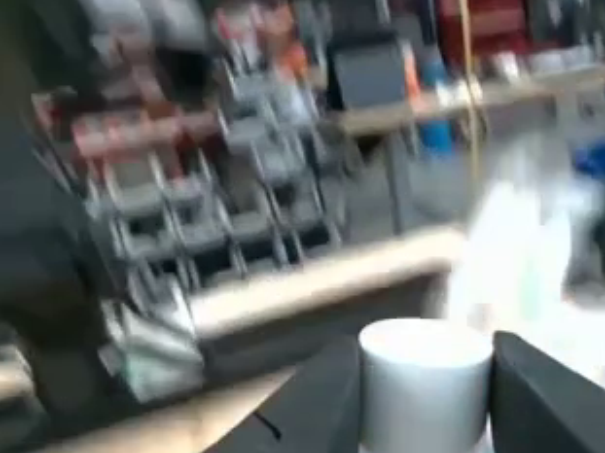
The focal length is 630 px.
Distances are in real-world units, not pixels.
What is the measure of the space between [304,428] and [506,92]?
2249 mm

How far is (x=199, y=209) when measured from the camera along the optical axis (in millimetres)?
2052

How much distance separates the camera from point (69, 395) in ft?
1.360

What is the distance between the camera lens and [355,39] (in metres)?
2.073

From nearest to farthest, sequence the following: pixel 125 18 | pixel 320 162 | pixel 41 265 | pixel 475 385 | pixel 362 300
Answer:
pixel 475 385 → pixel 125 18 → pixel 41 265 → pixel 362 300 → pixel 320 162

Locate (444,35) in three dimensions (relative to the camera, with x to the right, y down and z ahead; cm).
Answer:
(99.4, -132.1, 432.5)

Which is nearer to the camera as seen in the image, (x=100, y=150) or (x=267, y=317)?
(x=267, y=317)

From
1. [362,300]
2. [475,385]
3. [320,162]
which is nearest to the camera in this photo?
[475,385]

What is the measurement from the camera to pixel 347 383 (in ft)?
0.271

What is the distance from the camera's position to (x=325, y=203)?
2.194m

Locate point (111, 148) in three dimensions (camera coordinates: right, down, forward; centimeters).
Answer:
(-58.4, -23.9, 201.4)

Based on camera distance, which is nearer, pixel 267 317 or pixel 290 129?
pixel 267 317

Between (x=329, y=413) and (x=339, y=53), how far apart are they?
6.777 feet

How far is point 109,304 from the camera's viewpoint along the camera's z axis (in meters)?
0.417

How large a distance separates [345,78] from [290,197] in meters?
0.432

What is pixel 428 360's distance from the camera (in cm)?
9.0

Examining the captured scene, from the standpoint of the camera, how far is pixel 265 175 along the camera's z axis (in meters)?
2.102

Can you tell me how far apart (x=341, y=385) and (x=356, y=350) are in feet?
0.049

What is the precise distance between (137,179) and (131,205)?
0.323 feet

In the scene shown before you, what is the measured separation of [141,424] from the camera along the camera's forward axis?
1.367 ft

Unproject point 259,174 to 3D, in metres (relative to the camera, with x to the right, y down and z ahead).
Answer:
(-0.134, -0.170, 2.090)

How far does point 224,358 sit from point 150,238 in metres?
1.633

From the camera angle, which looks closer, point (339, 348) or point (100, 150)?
point (339, 348)
